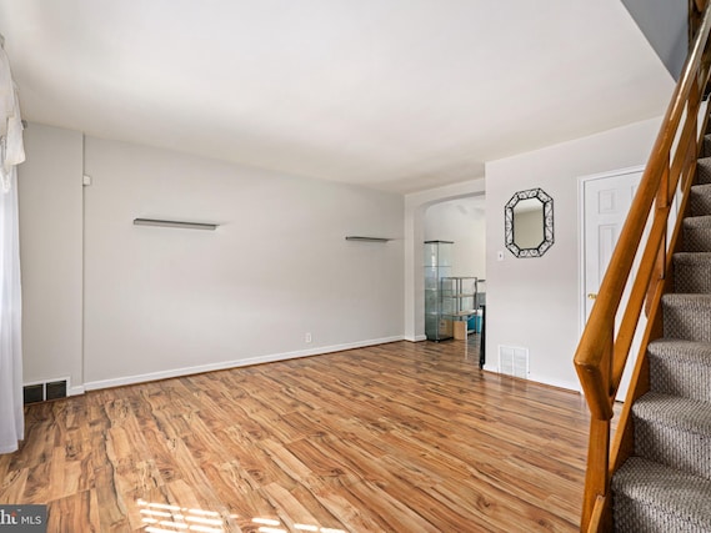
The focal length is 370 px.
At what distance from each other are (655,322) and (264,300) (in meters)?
4.04

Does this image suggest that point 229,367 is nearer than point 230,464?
No

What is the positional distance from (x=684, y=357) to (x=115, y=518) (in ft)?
8.41

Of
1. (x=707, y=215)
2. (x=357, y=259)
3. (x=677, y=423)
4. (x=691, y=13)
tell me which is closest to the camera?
(x=677, y=423)

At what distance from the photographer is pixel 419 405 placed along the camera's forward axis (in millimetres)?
3249

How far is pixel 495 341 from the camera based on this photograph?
431 centimetres

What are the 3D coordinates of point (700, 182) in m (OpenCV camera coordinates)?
(2.03, -0.49, 2.15)

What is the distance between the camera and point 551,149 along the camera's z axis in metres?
3.81

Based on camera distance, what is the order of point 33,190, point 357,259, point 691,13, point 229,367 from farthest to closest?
point 357,259, point 229,367, point 33,190, point 691,13

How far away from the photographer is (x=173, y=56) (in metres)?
2.24

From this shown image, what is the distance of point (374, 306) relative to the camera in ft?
19.4

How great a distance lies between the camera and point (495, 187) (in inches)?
170

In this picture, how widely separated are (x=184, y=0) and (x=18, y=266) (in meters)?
2.17

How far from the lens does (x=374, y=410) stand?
124 inches

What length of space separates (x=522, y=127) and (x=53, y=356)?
15.5 ft

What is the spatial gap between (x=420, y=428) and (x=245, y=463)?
1.25m

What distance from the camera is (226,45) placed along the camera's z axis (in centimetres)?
212

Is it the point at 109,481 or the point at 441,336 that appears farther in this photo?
the point at 441,336

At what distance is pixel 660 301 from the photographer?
5.29 feet

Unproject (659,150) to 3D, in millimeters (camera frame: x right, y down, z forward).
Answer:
(1234, -472, 1488)

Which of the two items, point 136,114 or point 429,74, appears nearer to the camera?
point 429,74

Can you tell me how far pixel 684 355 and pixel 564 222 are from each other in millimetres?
2621

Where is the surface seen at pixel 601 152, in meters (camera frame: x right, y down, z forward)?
(2.31, -1.06, 3.44)
